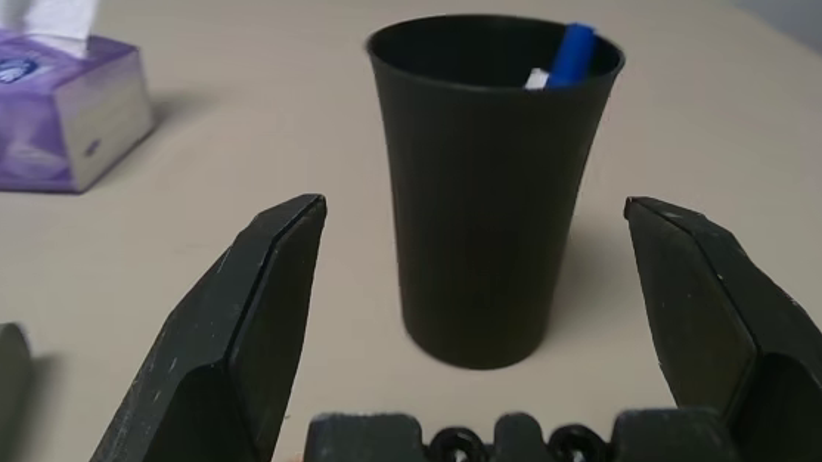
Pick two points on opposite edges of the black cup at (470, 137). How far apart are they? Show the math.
Actual size ≈ 12.8 cm
Opposite edges: (412, 336), (506, 16)
Apparent size = √((506 − 412)² + (336 − 16)²) = 334 px
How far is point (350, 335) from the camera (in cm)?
23.2
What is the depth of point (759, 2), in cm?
138.7
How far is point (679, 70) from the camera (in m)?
0.530
